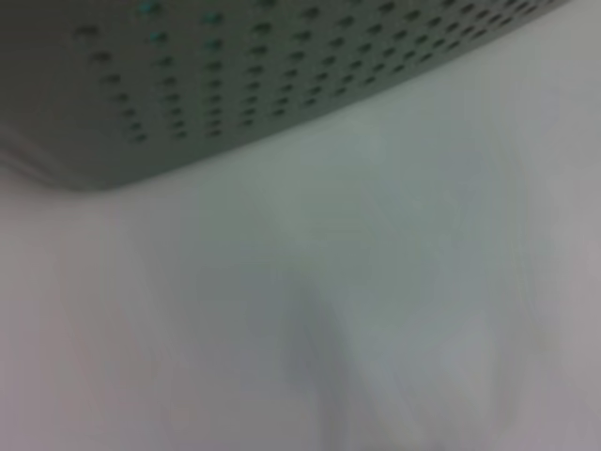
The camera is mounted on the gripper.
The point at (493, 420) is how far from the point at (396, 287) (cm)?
5.9
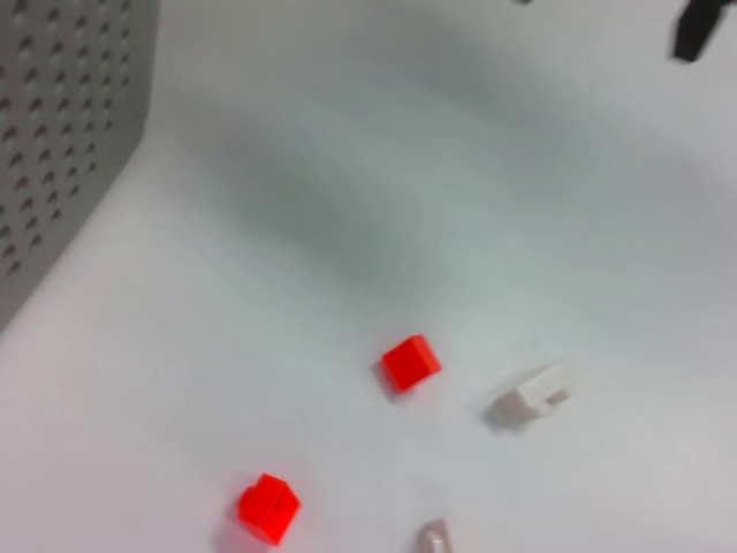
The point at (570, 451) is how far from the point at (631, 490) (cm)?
2.7
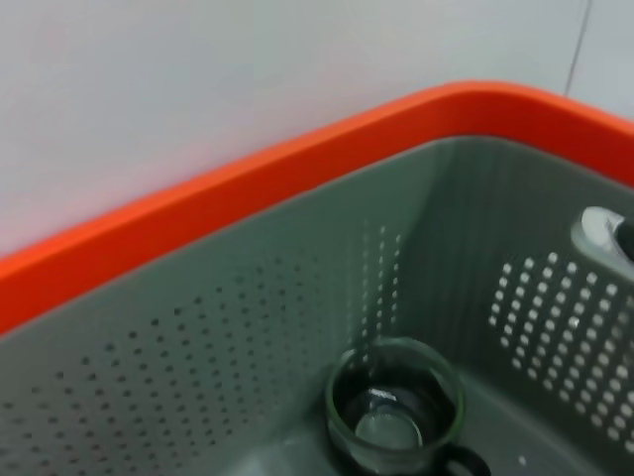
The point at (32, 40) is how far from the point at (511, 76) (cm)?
28.8
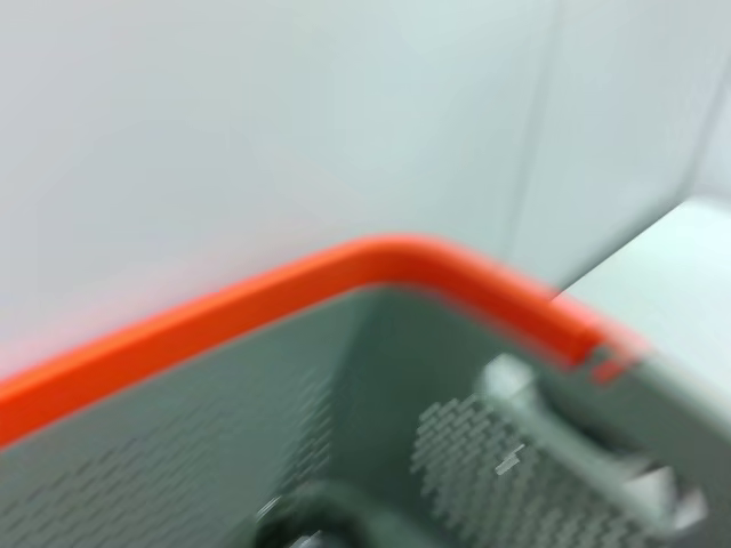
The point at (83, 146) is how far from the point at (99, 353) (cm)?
8.2
